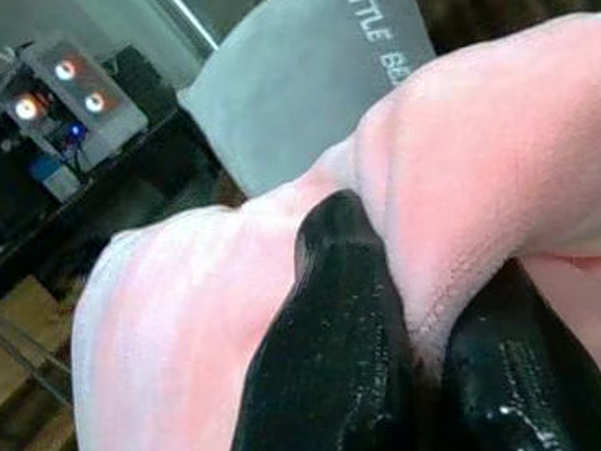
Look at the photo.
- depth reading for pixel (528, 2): 62.2 cm
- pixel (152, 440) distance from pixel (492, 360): 7.4 cm
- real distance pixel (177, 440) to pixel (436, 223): 6.2 cm
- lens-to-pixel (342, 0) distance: 60.2 cm
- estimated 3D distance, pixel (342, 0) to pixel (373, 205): 56.3 cm
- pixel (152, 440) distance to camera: 11.7 cm
